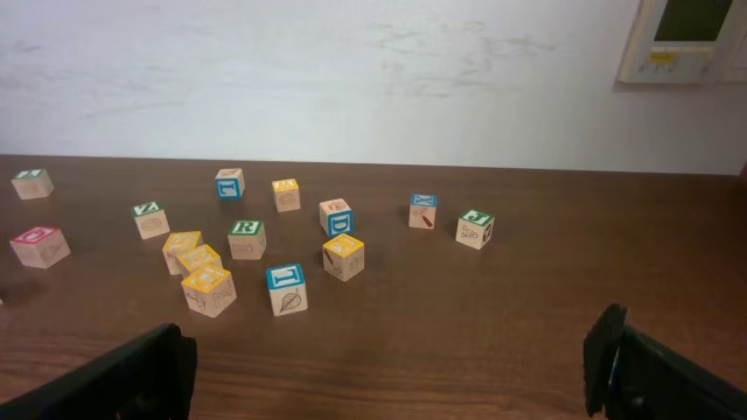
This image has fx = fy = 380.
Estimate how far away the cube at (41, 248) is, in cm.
38.9
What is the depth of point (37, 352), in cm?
29.5
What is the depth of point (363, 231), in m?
0.450
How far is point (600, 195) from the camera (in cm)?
53.4
